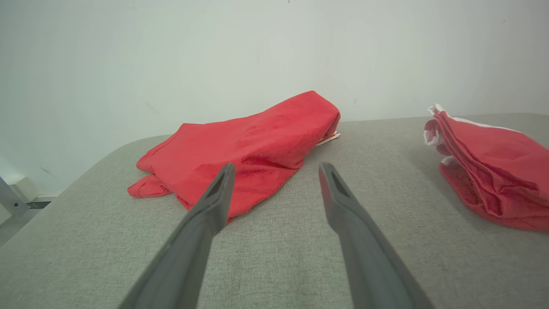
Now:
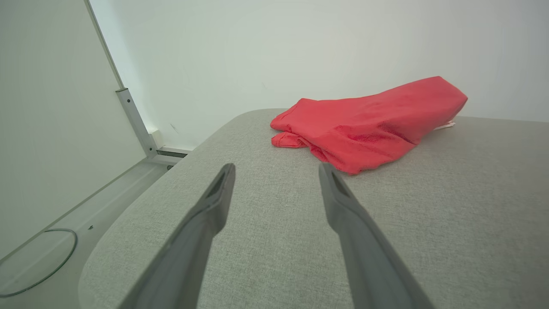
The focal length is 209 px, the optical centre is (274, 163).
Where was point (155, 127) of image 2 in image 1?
[20, 174]
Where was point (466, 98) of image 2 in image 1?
[337, 112]
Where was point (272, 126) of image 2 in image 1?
[138, 167]
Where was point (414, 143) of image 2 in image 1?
[294, 168]
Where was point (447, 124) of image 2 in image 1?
[332, 137]
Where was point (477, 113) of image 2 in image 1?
[364, 116]
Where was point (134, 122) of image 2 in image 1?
out of view
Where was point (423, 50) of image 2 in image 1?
[307, 61]
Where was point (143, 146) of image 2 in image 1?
[3, 204]
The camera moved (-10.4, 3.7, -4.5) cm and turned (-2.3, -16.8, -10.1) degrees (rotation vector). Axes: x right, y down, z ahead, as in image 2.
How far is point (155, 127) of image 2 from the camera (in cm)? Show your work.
Same point in image 1: (20, 174)
Lens distortion: too large to triangulate
Depth: about 97.7 cm
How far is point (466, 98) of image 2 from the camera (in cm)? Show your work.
Same point in image 1: (337, 112)
Lens distortion: too large to triangulate
Depth: about 28.8 cm
